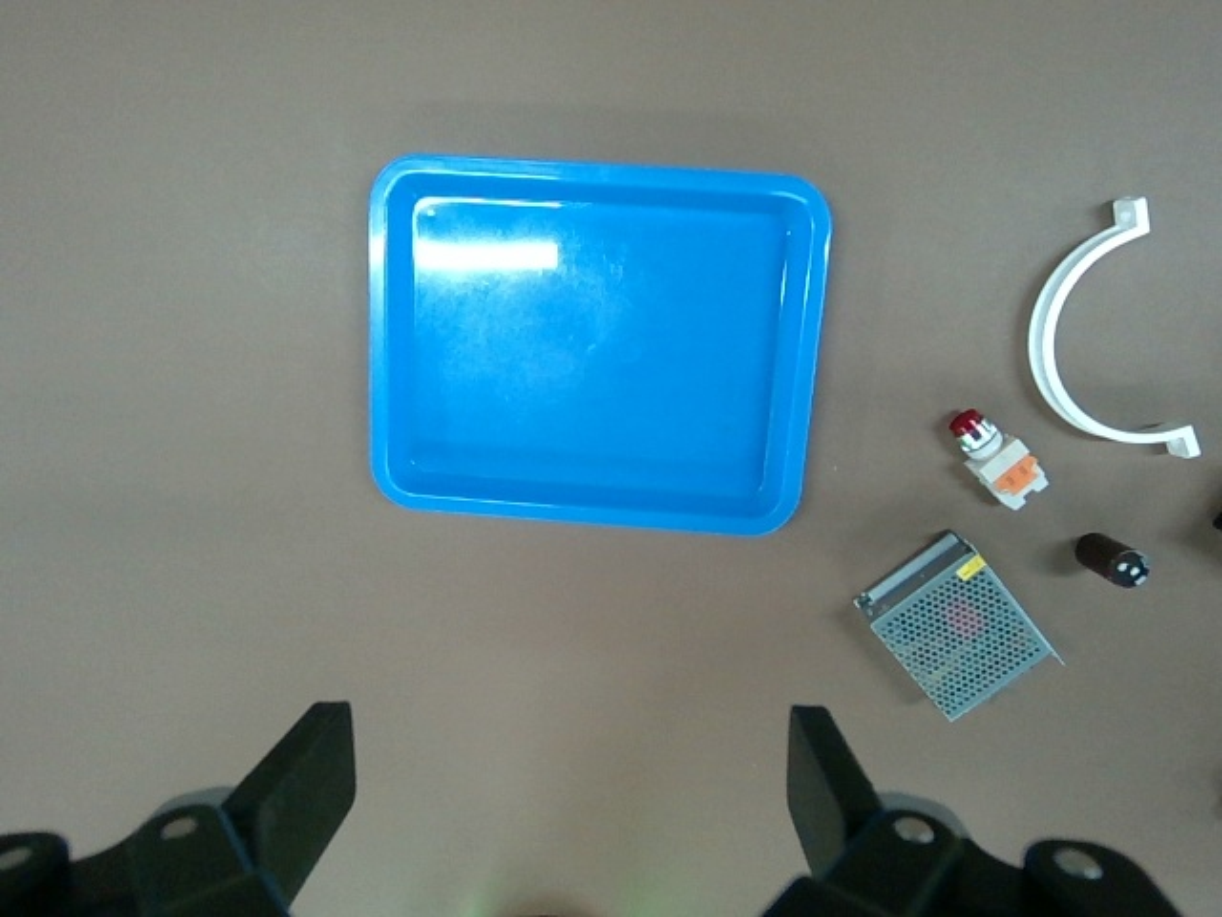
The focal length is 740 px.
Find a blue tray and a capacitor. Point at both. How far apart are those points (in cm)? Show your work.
Blue tray: pixel (594, 172), depth ~ 51.8 cm
Capacitor: pixel (1112, 558), depth ~ 54.9 cm
Offset in the image plane ~ 47.4 cm
Depth offset = 54.9 - 51.8 = 3.1 cm
Total distance = sqrt(offset in the image plane**2 + depth offset**2) = sqrt(47.4**2 + 3.1**2) = 47.5 cm
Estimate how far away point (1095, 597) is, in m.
0.60
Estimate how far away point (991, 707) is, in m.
0.62
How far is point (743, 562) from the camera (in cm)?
60.8
